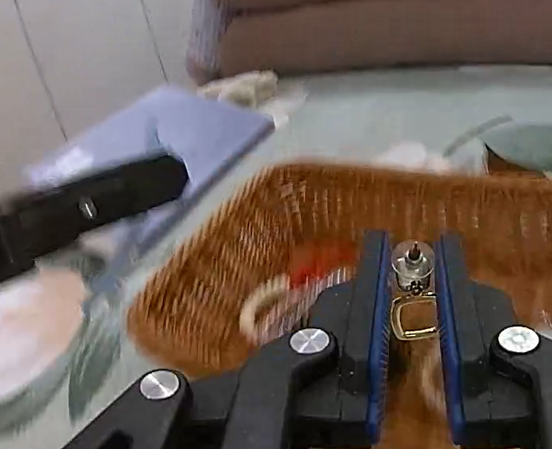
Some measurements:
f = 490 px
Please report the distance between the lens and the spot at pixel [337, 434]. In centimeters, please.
7.5 cm
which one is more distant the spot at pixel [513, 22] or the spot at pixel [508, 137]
the spot at pixel [513, 22]
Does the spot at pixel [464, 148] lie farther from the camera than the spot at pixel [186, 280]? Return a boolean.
true
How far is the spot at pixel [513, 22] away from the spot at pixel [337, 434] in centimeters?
59.5 cm
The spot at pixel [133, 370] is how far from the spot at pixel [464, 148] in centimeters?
35.4 cm
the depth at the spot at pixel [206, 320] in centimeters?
32.6 cm
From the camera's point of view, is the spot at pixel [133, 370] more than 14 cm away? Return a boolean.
true
